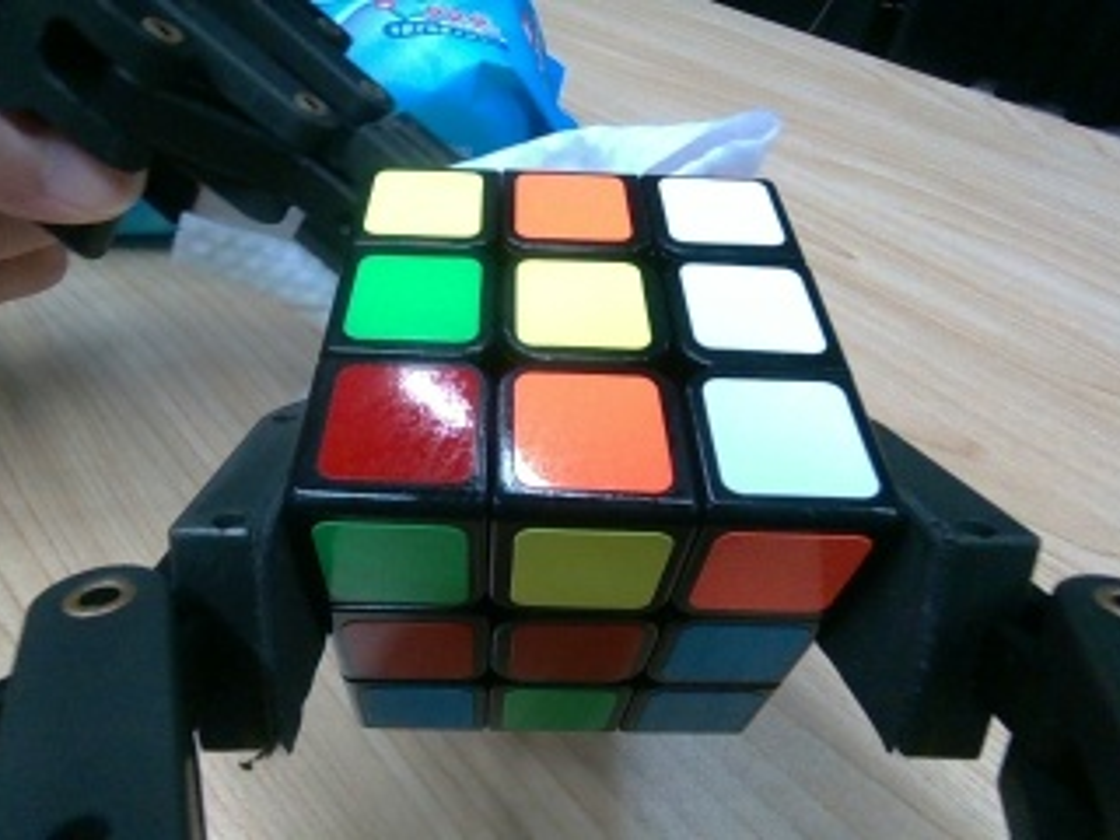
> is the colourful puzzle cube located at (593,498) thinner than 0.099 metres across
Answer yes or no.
yes
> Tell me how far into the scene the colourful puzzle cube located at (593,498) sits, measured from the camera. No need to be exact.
about 0.07 metres
